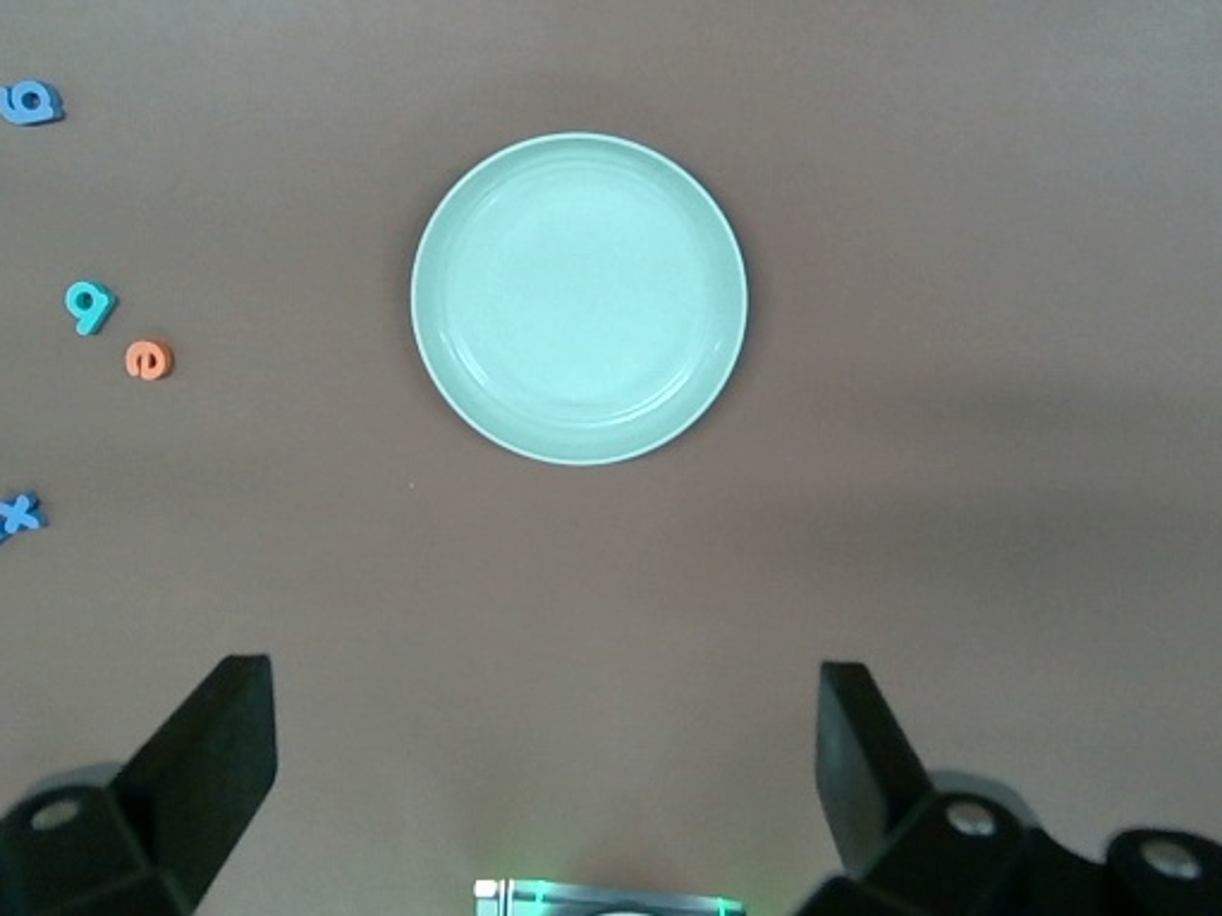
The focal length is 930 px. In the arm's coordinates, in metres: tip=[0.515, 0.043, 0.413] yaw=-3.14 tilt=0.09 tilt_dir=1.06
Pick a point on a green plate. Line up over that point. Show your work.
Green plate: pixel (579, 295)
Where the gripper would land: (621, 312)
Gap right in the picture ≈ -0.026 m
Gap up in the picture ≈ 0.011 m
Picture right, in the arm's axes = (cos(yaw), sin(yaw)) = (cos(-3.14), sin(-3.14)) = (-1.000, -0.002)
Picture up, in the arm's axes = (-sin(yaw), cos(yaw)) = (0.002, -1.000)
Move = gap right × picture right + gap up × picture up = -0.026 × (-1.000, -0.002) + 0.011 × (0.002, -1.000) = (0.026, -0.011) m
Target = tip + move = (0.515, 0.043) + (0.026, -0.011) = (0.541, 0.032) m
Length of the move = √(0.026² + (-0.011)²) = 0.028 m
Lined up already (within 0.02 m)? 0.028 ≥ 0.02, so no
